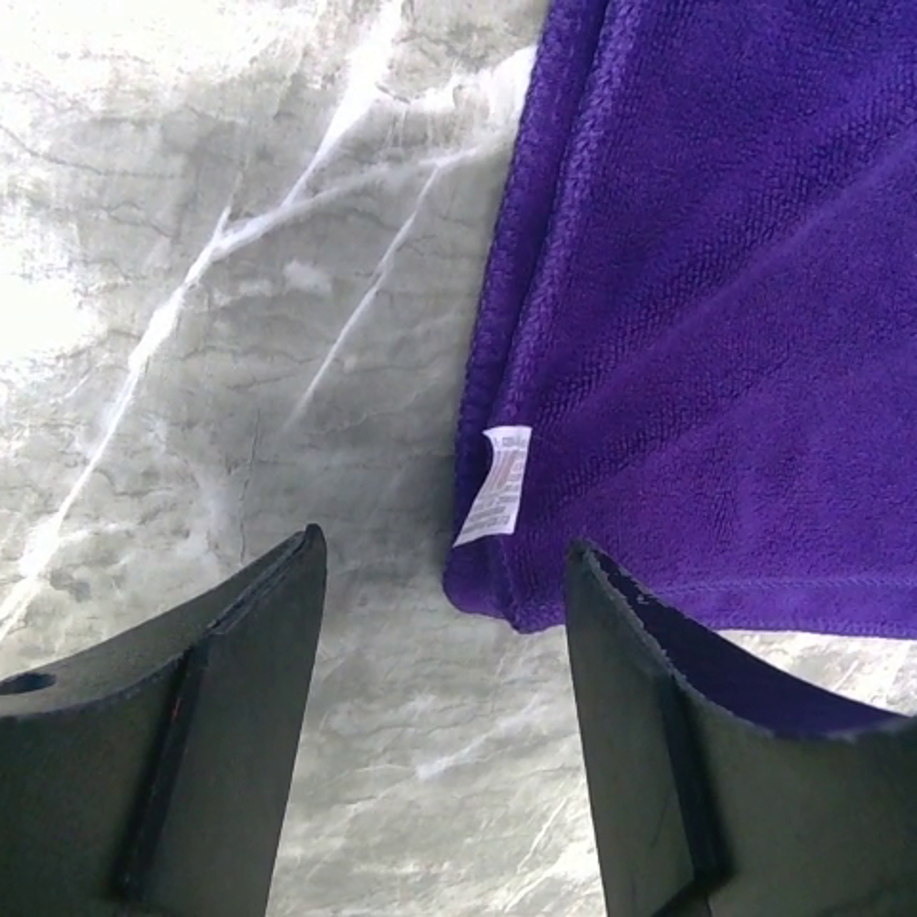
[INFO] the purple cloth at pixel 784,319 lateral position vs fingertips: 76 mm right.
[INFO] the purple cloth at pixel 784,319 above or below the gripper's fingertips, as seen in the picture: Above.
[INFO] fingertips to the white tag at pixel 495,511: 17 mm.
